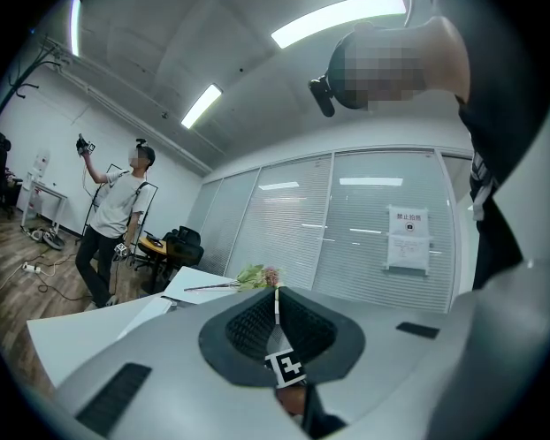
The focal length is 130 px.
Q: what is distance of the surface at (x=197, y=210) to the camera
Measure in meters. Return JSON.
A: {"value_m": 3.183}
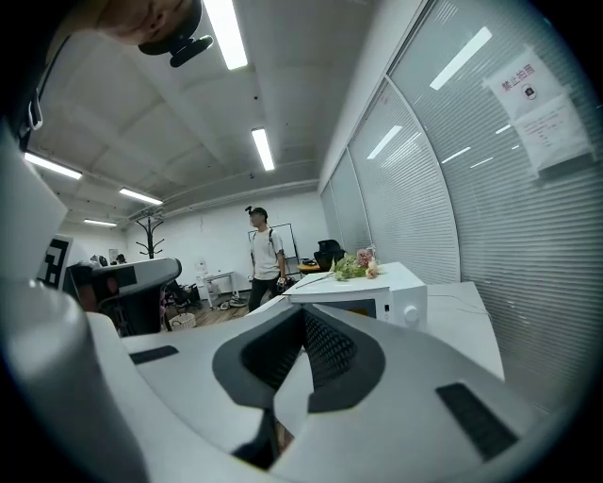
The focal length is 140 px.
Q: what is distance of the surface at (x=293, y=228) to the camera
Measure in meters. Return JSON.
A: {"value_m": 4.400}
